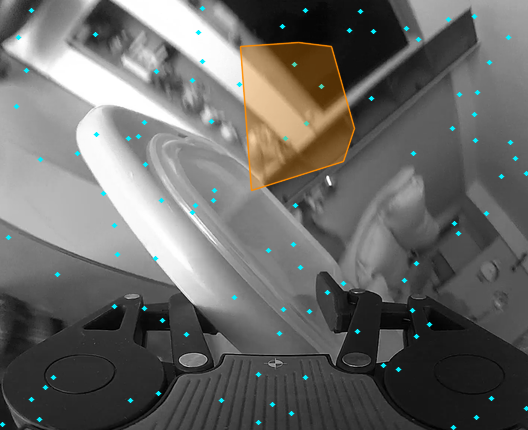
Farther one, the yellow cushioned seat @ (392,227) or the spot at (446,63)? the spot at (446,63)
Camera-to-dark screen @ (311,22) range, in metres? 1.64 m
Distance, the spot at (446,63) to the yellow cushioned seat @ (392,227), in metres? 2.18 m
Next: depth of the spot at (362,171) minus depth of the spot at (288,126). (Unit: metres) 0.73 m
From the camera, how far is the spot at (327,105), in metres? 2.24 m
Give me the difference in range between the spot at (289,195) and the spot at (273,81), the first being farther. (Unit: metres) 0.80 m
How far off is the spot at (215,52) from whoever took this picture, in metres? 1.58 m
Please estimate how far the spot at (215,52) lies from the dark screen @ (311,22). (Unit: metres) 0.74 m
